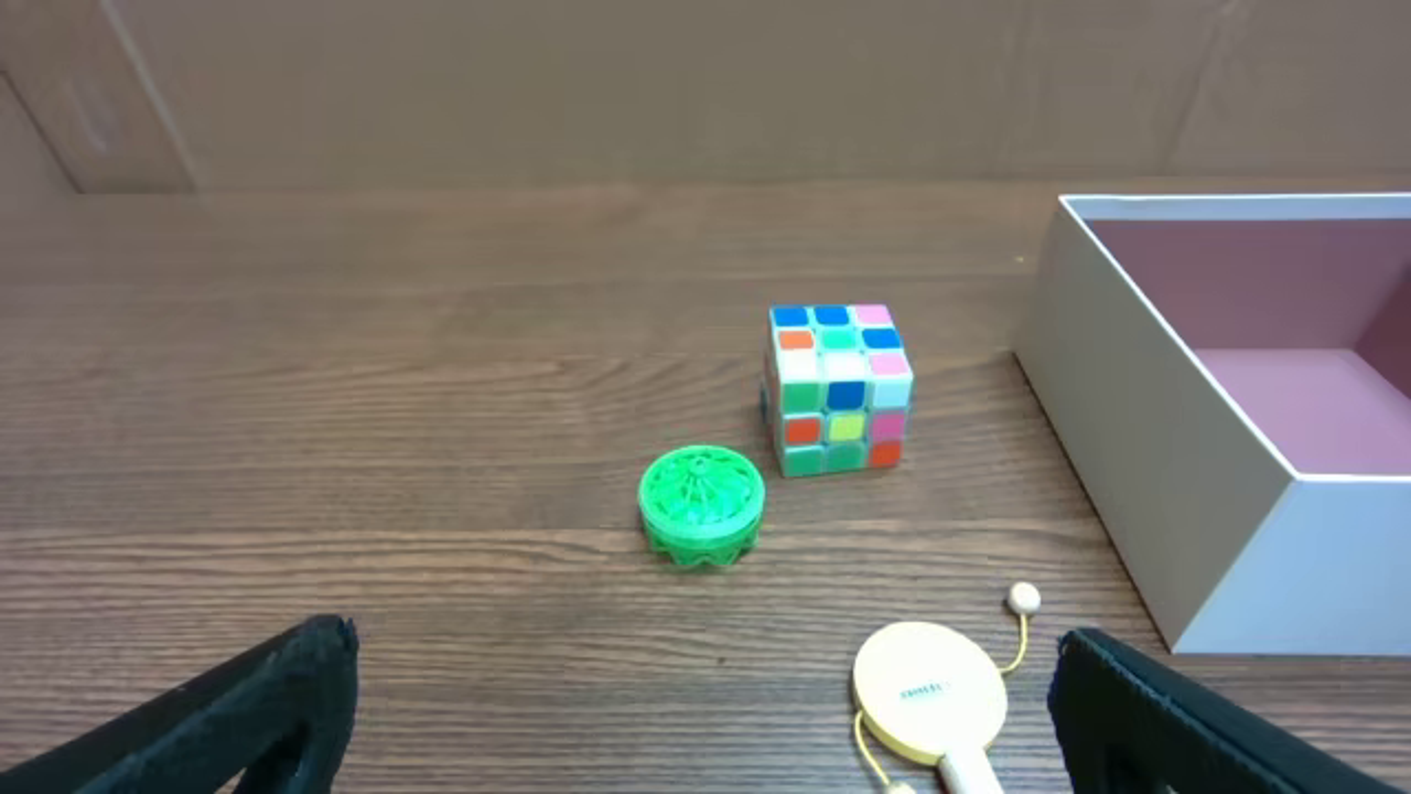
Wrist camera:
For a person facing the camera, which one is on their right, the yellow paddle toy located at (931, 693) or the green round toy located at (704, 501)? the green round toy
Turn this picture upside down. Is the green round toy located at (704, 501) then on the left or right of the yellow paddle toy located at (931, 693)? right
